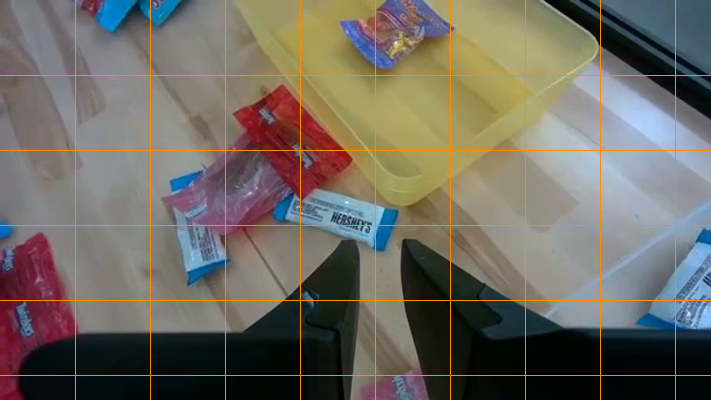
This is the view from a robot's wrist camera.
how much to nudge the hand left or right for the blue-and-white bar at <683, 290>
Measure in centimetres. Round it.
Right: 20 centimetres

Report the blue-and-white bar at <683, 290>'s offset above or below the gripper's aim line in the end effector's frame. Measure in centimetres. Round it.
Down: 8 centimetres

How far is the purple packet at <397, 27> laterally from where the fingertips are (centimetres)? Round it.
Right: 3 centimetres

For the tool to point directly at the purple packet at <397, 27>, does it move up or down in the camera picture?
Up

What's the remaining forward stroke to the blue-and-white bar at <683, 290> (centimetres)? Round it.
10 centimetres

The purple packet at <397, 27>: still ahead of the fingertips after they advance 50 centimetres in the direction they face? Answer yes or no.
No

